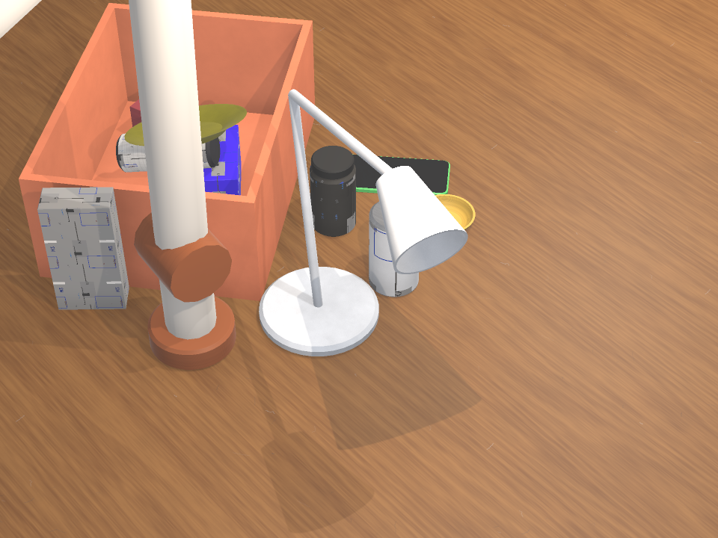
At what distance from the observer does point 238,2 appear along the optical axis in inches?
92.39

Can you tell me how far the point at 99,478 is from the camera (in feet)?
5.350

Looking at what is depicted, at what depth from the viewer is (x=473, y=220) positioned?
195.3 cm

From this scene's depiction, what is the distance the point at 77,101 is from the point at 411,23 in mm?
634

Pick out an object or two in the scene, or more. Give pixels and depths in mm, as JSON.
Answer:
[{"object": "box", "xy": [84, 247], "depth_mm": 1752}]

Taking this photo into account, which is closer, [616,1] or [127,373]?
[127,373]

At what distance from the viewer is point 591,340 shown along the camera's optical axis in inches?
70.40

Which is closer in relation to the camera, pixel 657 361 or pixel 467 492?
pixel 467 492

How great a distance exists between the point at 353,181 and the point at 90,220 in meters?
0.360

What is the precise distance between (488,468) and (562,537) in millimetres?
124

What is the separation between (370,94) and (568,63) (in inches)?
12.70

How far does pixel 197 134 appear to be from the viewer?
1548 millimetres

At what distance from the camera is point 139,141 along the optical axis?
6.063 ft

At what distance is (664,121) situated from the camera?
6.934 feet

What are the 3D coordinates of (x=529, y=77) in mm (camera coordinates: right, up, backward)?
(265, 299, -2194)

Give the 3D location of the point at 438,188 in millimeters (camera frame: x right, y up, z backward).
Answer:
(113, 114, -1990)

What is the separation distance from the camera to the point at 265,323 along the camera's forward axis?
5.866ft

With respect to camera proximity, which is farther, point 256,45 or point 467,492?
point 256,45
